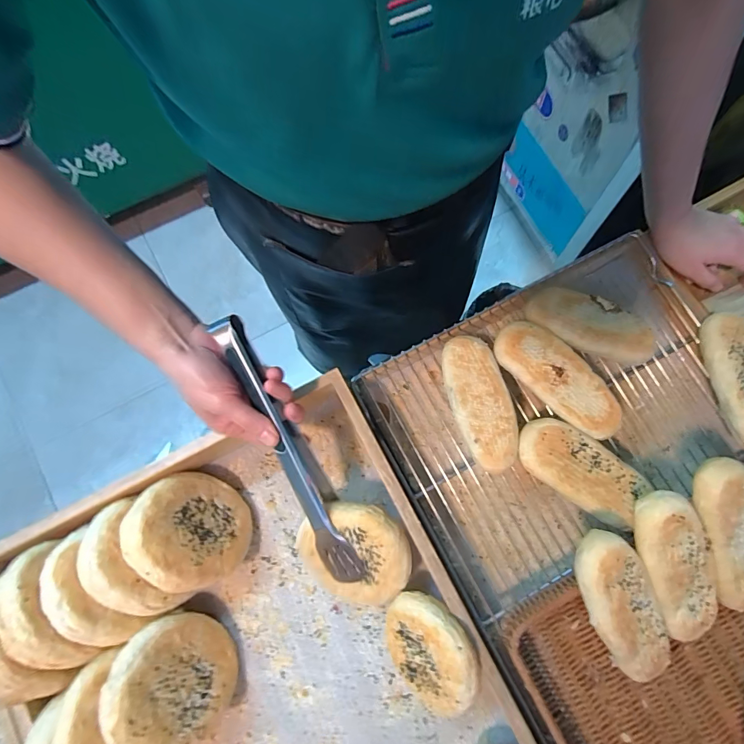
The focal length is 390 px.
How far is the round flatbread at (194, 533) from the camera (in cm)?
40.4
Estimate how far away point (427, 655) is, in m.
0.37
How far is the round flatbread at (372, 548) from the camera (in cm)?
39.4
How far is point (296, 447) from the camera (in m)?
0.36
